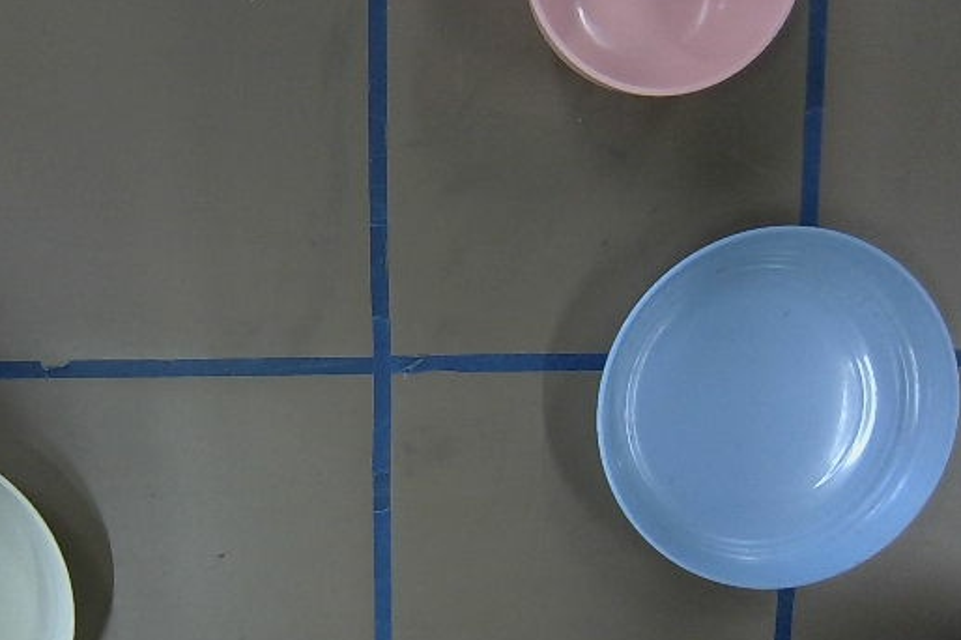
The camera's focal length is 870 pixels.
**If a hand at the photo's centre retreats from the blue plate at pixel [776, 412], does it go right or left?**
left

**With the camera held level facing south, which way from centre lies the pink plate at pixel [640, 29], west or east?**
west

